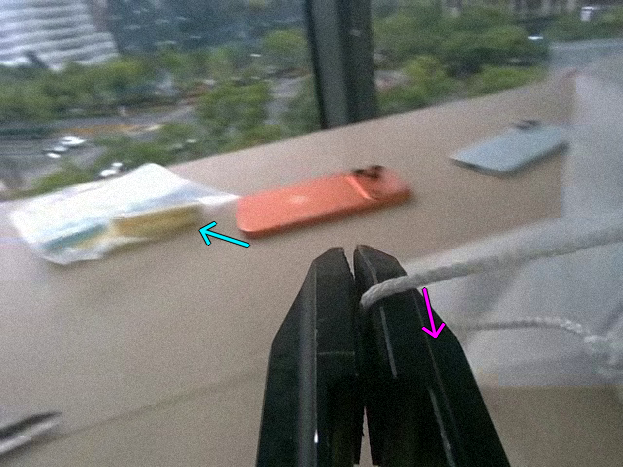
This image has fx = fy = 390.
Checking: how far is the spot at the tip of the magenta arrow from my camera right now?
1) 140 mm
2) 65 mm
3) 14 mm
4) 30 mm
2
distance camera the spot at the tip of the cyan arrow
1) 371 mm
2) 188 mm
1
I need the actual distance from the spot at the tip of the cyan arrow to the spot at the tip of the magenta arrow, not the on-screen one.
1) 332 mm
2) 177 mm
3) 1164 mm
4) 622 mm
1
